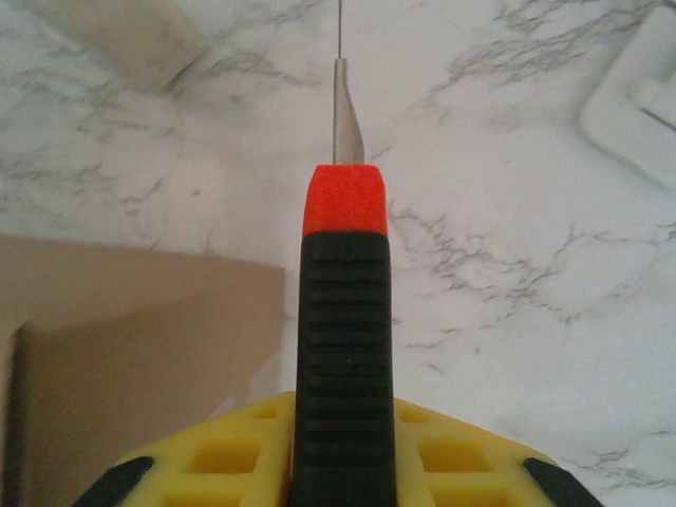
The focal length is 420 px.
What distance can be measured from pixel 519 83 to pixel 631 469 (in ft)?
0.67

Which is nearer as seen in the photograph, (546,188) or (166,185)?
(546,188)

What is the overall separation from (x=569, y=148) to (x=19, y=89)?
0.31 metres

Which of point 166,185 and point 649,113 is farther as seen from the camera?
point 166,185

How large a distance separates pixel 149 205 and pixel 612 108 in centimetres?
24.4

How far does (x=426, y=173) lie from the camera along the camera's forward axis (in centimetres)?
21.8

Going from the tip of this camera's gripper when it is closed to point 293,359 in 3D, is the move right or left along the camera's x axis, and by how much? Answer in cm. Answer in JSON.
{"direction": "left", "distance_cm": 2.5}

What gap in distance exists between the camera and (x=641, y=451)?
0.682 feet

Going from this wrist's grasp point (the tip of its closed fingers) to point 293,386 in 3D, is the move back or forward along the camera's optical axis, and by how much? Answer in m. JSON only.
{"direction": "forward", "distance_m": 0.133}

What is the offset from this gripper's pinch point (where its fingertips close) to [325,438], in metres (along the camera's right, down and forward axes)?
(-0.002, -0.011, -0.036)

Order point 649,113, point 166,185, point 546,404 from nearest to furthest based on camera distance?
point 649,113
point 546,404
point 166,185

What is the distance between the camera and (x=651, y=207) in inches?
8.12

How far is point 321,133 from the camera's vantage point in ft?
0.73

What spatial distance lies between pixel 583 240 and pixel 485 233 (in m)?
0.05

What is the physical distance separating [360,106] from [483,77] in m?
0.07

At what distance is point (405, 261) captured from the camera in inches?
8.63

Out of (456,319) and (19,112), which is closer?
(456,319)

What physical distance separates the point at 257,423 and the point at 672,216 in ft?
0.75

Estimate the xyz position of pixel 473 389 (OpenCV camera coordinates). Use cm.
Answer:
(7.1, 6.9, 21.6)

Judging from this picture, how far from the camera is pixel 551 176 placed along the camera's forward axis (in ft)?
0.69

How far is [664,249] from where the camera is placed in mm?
206

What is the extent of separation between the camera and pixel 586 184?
0.21 metres

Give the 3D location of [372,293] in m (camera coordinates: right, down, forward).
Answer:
(0.005, 0.005, 0.063)

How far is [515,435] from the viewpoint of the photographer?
0.702 ft

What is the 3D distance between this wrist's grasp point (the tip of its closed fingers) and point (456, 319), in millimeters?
138

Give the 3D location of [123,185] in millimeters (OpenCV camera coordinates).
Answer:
(-122, -41, 235)

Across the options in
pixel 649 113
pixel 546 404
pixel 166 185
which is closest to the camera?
pixel 649 113
